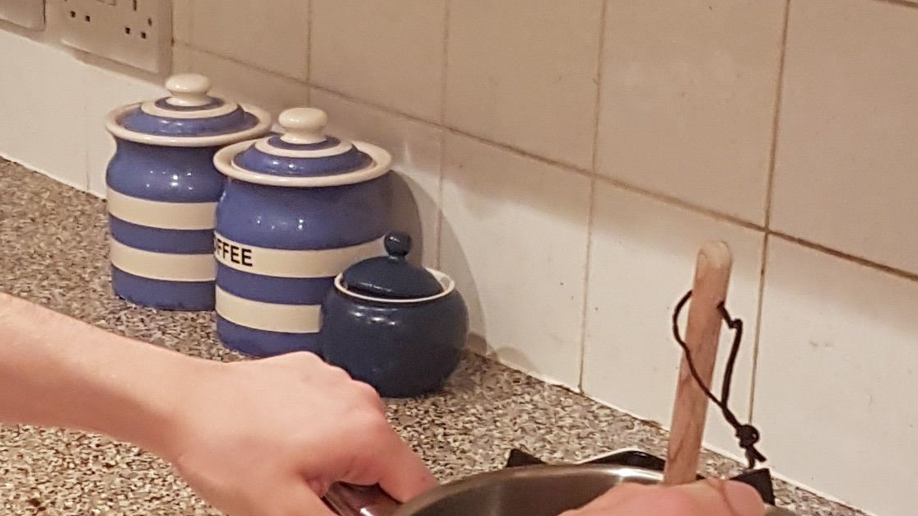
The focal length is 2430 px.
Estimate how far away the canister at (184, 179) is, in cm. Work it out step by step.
Edge pixels: (201, 74), (135, 304)
Real size ≈ 18.0 cm
Size in pixels = √((201 - 135)² + (304 - 74)²) = 239 px
Depth = focal length × real size / size in pixels = 2430 × 18.0 / 239 = 183.0 cm
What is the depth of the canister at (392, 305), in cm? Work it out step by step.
Edge pixels: (408, 236), (326, 363)
Real size ≈ 10.3 cm
Size in pixels = √((408 - 326)² + (363 - 236)²) = 151 px
Depth = focal length × real size / size in pixels = 2430 × 10.3 / 151 = 165.8 cm
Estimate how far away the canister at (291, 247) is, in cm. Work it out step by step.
Edge pixels: (302, 107), (302, 348)
Real size ≈ 17.2 cm
Size in pixels = 348 - 107 = 241 px
Depth = focal length × real size / size in pixels = 2430 × 17.2 / 241 = 173.4 cm
